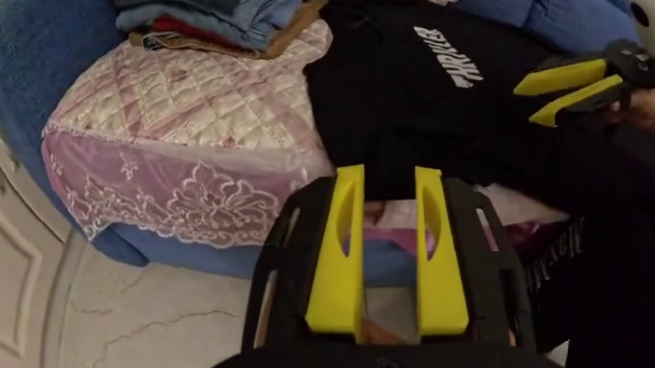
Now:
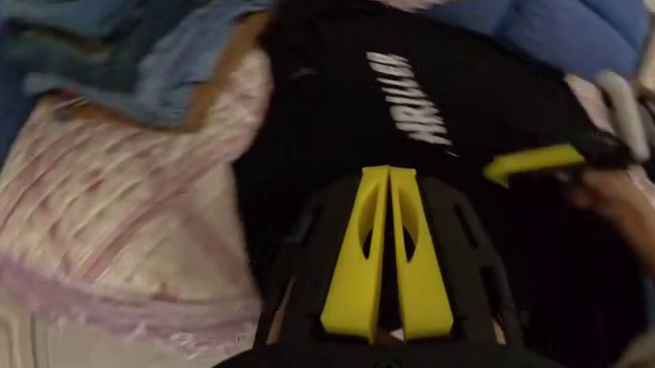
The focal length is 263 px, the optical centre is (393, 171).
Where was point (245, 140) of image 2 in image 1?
[315, 58]
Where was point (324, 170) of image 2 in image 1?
[377, 75]
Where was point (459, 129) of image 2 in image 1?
[489, 72]
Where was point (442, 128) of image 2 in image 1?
[477, 71]
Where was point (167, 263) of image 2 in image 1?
[238, 120]
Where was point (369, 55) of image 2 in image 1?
[416, 28]
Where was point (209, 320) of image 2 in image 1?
[264, 163]
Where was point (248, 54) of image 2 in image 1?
[313, 21]
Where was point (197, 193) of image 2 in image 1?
[275, 83]
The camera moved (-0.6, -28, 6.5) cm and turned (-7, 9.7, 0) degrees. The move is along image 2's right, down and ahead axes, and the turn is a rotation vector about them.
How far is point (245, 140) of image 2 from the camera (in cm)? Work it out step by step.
In image 1: (315, 58)
Lens distortion: too large to triangulate
Depth by eye ~ 45.4 cm
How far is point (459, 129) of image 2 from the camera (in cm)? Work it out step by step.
In image 1: (489, 72)
Lens distortion: too large to triangulate
Depth by eye ~ 67.5 cm
